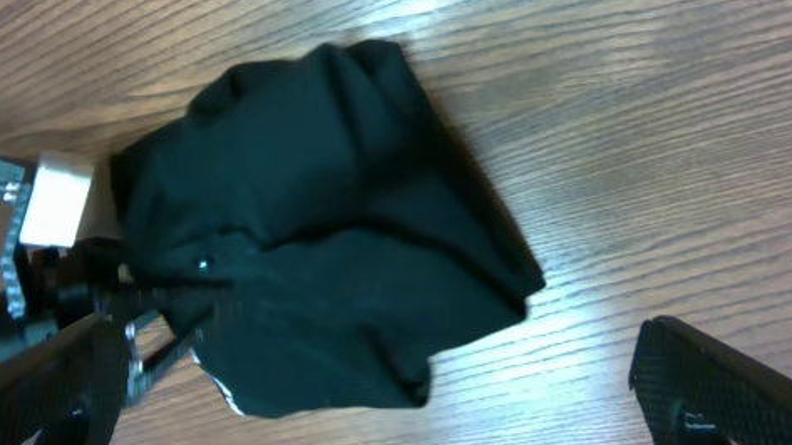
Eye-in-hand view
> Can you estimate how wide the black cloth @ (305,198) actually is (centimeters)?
18.8
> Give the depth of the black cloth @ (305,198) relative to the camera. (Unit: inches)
12.0
